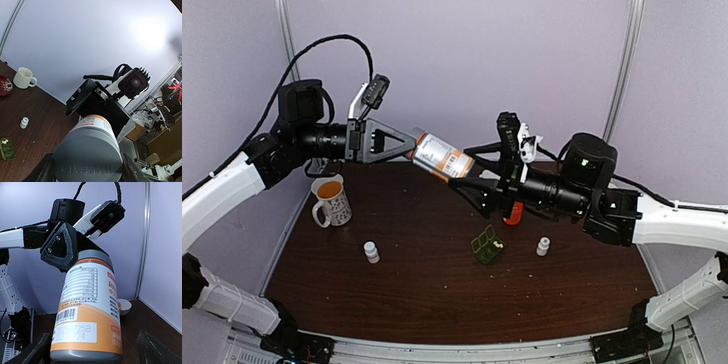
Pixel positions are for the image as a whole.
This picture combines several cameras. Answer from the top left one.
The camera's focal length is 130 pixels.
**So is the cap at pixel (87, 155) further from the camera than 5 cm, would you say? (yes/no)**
yes

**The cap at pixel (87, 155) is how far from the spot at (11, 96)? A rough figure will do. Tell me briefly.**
About 63 cm, straight-line.

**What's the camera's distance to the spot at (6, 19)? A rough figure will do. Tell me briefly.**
59 cm.

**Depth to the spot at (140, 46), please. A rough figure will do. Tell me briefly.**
Roughly 68 cm from the viewpoint.

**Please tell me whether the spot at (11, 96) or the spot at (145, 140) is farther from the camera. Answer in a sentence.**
The spot at (145, 140) is further.

